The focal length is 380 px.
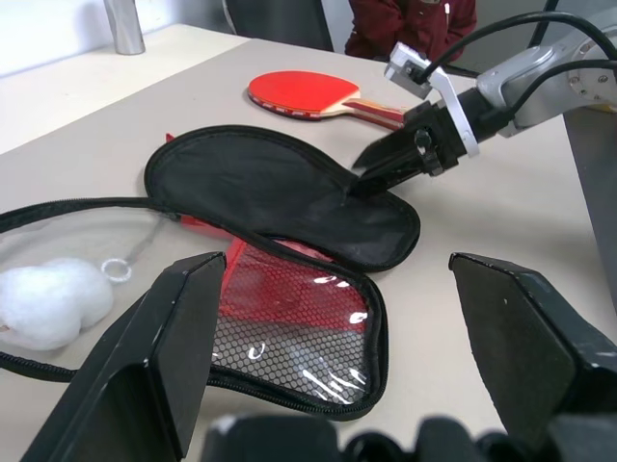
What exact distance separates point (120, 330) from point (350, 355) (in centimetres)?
19.3

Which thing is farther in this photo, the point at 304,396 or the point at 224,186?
the point at 224,186

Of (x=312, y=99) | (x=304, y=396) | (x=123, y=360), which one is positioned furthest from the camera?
(x=312, y=99)

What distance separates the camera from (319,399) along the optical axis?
20.9 cm

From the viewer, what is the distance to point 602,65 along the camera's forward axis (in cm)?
25.4

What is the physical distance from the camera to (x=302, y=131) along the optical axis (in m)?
0.511

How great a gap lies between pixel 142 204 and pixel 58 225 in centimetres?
6.9

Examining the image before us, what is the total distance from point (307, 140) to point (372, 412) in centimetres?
35.9

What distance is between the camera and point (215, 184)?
1.229 ft

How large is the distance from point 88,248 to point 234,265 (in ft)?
0.403

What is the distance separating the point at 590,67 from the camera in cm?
26.0

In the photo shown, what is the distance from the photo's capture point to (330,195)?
0.380 m

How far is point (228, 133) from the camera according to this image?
439mm

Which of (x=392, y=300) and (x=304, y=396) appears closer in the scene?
(x=304, y=396)

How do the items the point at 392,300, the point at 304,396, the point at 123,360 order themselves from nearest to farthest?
the point at 123,360 → the point at 304,396 → the point at 392,300

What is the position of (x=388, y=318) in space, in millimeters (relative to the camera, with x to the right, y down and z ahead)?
(56, 64, 277)

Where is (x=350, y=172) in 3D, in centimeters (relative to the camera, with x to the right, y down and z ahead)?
(3.9, -6.1, 39.8)

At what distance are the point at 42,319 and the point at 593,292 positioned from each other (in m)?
0.388

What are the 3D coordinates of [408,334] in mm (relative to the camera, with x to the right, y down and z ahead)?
(68, 74, 269)

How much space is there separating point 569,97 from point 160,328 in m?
0.334

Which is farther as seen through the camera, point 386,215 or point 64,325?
point 386,215

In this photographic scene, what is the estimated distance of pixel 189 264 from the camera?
0.086 meters

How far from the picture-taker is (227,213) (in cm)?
34.0
